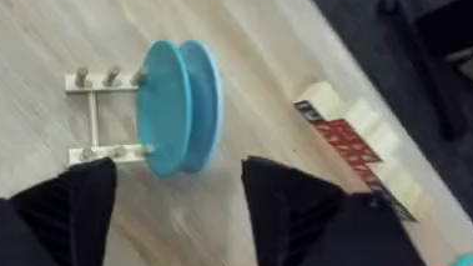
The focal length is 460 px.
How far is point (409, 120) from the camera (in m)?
1.557
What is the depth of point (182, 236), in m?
0.447
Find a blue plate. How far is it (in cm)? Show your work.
Position in the image: (164, 93)
Edge pixels: (164, 41), (164, 176)
Apparent size = 176 - 41 = 135 px
Actual size ≈ 11.0 cm
Distance from the camera = focal length × actual size / apparent size = 460 × 11.0 / 135 = 37.5 cm
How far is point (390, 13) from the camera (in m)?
1.546
